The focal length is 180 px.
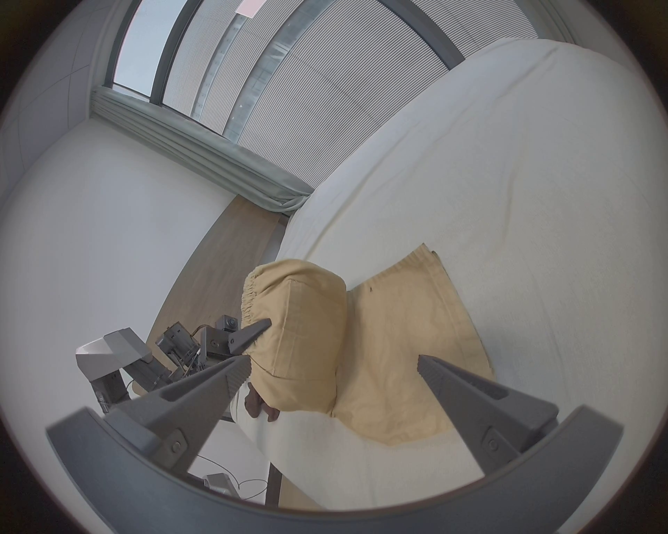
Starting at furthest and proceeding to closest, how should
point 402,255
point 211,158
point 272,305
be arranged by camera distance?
1. point 211,158
2. point 402,255
3. point 272,305

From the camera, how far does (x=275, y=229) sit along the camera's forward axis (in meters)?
1.330

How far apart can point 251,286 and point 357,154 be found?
0.954 metres

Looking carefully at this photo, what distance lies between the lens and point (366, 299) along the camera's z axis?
33.5 cm

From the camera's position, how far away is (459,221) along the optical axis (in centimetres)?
25.0

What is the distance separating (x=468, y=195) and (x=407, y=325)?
0.242m

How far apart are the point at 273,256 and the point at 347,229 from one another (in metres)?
0.810

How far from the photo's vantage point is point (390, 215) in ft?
1.345

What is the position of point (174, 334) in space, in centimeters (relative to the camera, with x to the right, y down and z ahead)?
(-25.1, 10.6, 21.7)

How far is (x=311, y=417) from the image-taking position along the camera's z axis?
0.987ft

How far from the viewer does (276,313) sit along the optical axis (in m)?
0.210

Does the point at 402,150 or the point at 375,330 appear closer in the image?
the point at 375,330

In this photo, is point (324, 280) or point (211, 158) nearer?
point (324, 280)

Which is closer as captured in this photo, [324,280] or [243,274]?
[324,280]

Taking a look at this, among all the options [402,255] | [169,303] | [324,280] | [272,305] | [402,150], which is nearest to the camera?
[272,305]

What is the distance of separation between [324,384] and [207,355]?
0.164 meters

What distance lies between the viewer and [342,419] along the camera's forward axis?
243 millimetres

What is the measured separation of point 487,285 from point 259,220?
4.530 feet

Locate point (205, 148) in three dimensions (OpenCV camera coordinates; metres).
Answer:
(-0.898, -0.838, 0.957)

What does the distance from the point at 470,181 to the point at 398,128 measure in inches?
22.91

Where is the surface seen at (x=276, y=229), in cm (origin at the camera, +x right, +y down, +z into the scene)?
(-44.0, -29.2, 133.4)

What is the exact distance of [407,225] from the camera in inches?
13.65

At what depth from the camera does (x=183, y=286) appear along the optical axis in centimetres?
80.0
